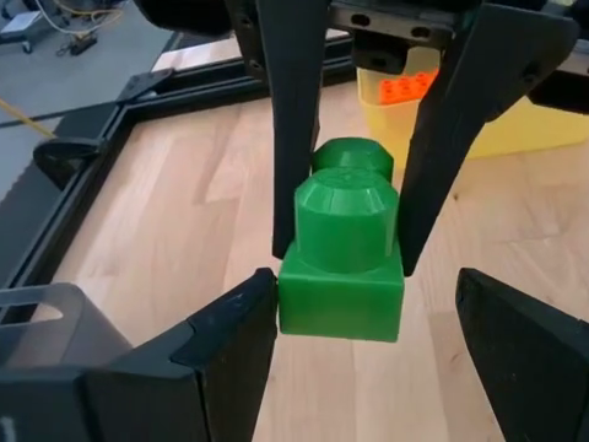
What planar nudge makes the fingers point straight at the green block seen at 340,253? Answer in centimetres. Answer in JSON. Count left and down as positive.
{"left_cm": 0.8, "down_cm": -1.7}
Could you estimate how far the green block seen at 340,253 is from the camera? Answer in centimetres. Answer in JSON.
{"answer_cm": 9.3}
